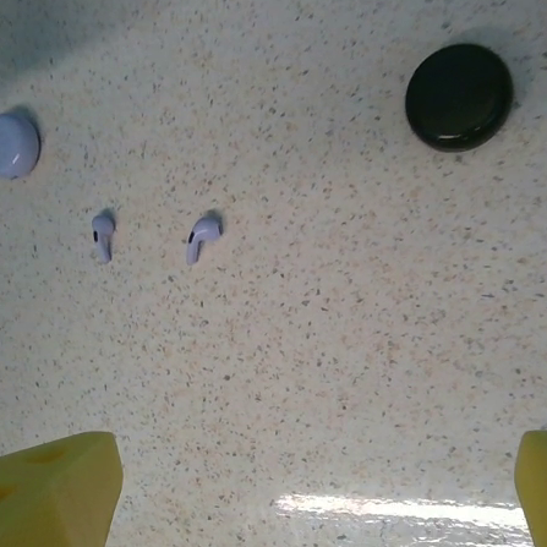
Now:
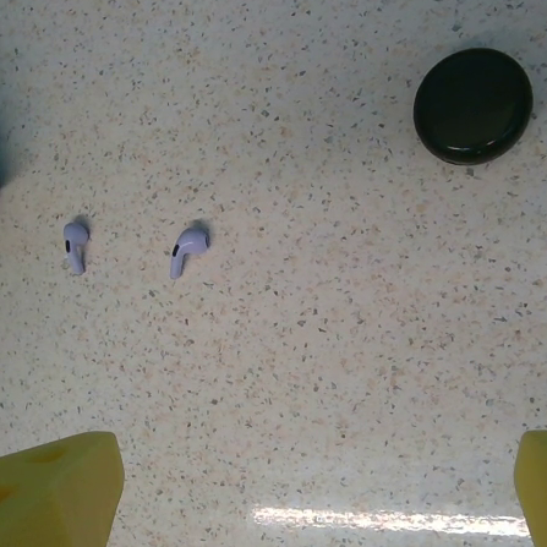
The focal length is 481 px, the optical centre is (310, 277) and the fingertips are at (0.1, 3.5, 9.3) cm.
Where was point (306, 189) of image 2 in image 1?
[309, 178]
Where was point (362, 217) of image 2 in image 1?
[360, 203]
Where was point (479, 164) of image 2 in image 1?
[466, 151]
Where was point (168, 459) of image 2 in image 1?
[185, 432]
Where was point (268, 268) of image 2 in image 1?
[275, 253]
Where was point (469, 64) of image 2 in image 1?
[455, 58]
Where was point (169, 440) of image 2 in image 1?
[187, 414]
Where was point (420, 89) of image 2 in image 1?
[410, 83]
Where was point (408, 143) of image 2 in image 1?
[402, 134]
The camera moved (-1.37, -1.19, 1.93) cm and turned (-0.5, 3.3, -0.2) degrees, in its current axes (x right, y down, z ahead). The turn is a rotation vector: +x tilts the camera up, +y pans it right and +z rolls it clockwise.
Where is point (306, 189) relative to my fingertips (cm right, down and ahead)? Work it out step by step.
Same point in image 1: (309, 178)
Lens distortion: small
With the camera's turn undone = (309, 178) rotated by (0.5, -3.3, 0.2) degrees = (282, 173)
Shift in x = 282 - 306 = -24 px
Pixels from centre = 282 - 310 = -28 px
Depth = (focal length * move right - pixels from centre * move ahead) / shift = (481 * (-1.37) - (-28) * 1.93) / (-24) = (-658.97 - (-54.04)) / (-24) = -604.93 / (-24) = 25.2 cm
Right of the camera = (x - centre x) * depth / focal length = (306 - 310) * 25.2 / 481 = -0.2 cm
Down from the camera = (y - centre y) * depth / focal length = (189 - 277) * 25.2 / 481 = -4.6 cm
Offset = (right, down, depth) - fingertips = (-0.2, -4.6, 25.2) - (0.1, 3.5, 9.3) = (-0.3, -8.1, 15.9) cm
Is that point where the fingertips would close? no
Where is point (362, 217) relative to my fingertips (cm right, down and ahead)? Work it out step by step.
Same point in image 1: (360, 203)
Lens distortion: small
With the camera's turn undone = (360, 203) rotated by (0.5, -3.3, 0.2) degrees = (332, 199)
Shift in x = 332 - 362 = -30 px
Pixels from centre = 332 - 310 = 22 px
Depth = (focal length * move right - pixels from centre * move ahead) / shift = (481 * (-1.37) - 22 * 1.93) / (-30) = (-658.97 - 42.46) / (-30) = -701.43 / (-30) = 23.4 cm
Right of the camera = (x - centre x) * depth / focal length = (362 - 310) * 23.4 / 481 = 2.5 cm
Down from the camera = (y - centre y) * depth / focal length = (217 - 277) * 23.4 / 481 = -2.9 cm
Offset = (right, down, depth) - fingertips = (2.5, -2.9, 23.4) - (0.1, 3.5, 9.3) = (2.4, -6.4, 14.1) cm
Is that point where the fingertips would close? no
